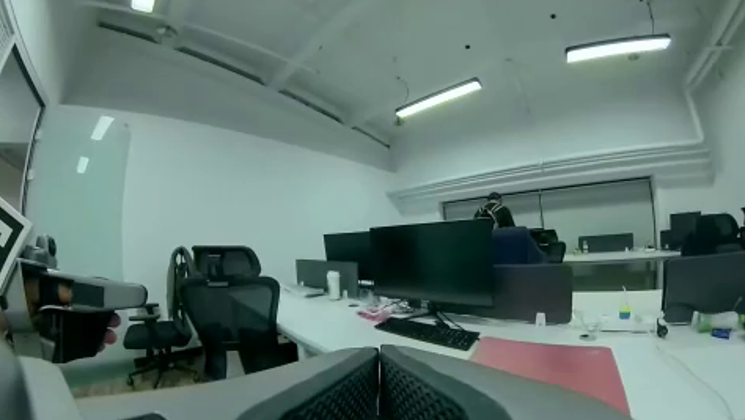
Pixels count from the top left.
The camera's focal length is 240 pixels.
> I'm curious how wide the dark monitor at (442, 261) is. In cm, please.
Probably around 34.4 centimetres.
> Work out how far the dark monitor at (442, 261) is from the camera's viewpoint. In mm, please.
Somewhere near 993 millimetres.
